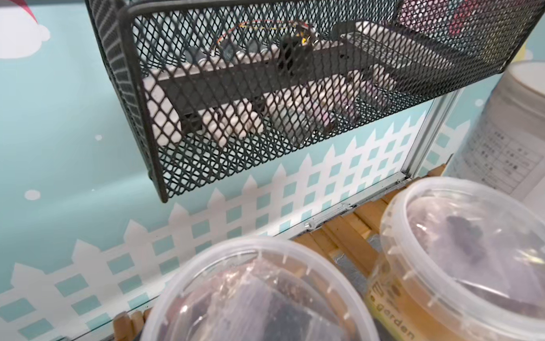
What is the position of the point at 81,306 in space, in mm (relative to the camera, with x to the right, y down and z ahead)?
(-271, 181, 352)

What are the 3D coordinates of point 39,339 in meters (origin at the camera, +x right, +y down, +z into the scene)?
(-0.321, 0.217, 0.335)

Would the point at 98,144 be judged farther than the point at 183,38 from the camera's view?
Yes

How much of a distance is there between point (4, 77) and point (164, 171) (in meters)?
0.186

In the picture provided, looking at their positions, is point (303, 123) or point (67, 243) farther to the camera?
point (67, 243)

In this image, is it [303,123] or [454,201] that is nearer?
[454,201]

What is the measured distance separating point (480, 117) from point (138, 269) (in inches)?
16.71

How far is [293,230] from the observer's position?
57.3 cm

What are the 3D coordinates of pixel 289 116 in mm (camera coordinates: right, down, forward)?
(10, -32, 173)

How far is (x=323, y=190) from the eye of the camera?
587 millimetres

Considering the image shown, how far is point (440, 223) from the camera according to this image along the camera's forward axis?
0.379 feet

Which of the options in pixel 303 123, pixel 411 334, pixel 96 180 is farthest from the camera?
pixel 96 180

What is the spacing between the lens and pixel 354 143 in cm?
56.1

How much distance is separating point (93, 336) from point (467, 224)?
48.6 cm

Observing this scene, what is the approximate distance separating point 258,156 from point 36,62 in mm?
201

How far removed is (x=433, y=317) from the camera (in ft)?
0.323

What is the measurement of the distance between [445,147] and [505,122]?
643mm

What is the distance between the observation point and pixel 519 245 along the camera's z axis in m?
0.108

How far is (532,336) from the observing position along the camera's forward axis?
83 mm

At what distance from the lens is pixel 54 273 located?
0.302 metres

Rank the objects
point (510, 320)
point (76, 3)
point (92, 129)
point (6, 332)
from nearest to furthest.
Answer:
point (510, 320) → point (76, 3) → point (92, 129) → point (6, 332)

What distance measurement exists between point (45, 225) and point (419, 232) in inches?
13.60

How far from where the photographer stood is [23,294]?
29.2 cm
